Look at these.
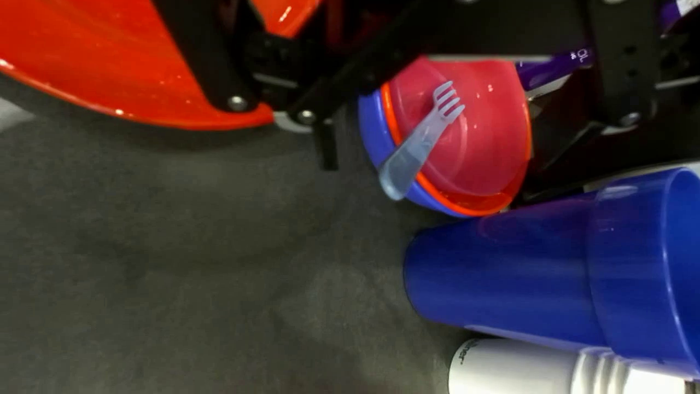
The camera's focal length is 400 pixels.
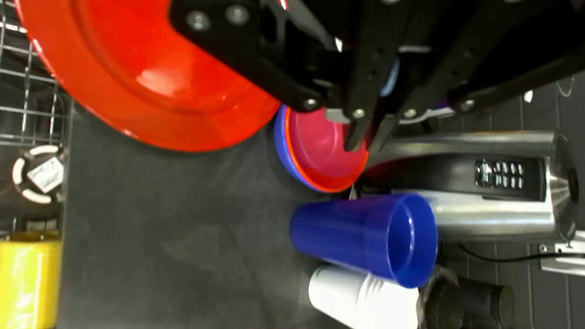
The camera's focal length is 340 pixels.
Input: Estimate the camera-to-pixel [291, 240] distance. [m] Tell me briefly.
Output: Looks like 0.397 meters.
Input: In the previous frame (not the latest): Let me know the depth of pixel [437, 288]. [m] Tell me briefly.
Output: Roughly 0.242 meters from the viewpoint.
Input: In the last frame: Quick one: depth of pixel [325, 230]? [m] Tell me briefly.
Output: Roughly 0.347 meters.
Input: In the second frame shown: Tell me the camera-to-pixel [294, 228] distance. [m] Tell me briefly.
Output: Looks like 0.389 meters.
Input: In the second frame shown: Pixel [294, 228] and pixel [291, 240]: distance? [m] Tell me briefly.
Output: I'd say 0.017 meters.
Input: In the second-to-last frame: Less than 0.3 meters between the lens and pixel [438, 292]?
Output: Yes.
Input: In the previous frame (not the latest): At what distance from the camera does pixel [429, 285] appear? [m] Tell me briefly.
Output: I'd say 0.247 meters.
